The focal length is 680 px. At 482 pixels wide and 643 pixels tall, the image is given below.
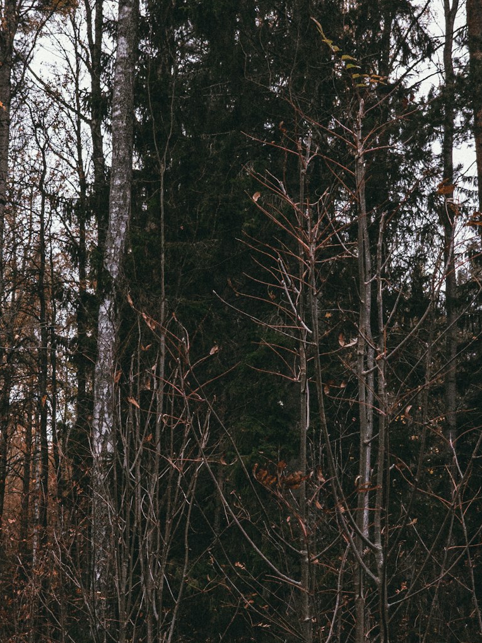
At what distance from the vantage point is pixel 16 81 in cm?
1452

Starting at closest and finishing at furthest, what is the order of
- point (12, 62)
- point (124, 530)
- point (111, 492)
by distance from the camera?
point (124, 530)
point (111, 492)
point (12, 62)

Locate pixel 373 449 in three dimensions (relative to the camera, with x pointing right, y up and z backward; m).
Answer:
(1.60, -1.55, -8.21)

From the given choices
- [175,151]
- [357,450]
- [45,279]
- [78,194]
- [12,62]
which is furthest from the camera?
[45,279]

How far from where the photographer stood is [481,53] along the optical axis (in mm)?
8386

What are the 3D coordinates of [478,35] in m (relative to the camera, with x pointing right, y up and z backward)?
(2.95, 3.56, -8.65)

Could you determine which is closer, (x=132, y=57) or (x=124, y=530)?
(x=124, y=530)

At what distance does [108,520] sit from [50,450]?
1630 cm

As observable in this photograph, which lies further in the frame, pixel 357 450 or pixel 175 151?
pixel 175 151

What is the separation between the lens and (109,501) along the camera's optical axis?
336 centimetres

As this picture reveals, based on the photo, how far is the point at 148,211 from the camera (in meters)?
10.2

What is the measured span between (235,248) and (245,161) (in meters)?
1.42

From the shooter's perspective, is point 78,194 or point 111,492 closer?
point 111,492

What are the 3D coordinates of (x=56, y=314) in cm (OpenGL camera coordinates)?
(-461, 17, -1674)

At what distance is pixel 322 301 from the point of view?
854 cm

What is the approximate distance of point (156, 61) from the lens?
36.9 feet

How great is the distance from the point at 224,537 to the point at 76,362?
408cm

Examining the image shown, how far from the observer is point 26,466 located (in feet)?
56.2

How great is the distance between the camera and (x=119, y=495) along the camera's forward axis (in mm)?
5305

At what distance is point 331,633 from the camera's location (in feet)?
8.58

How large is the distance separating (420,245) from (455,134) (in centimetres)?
264

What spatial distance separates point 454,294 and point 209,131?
490 cm

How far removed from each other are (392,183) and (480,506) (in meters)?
4.74
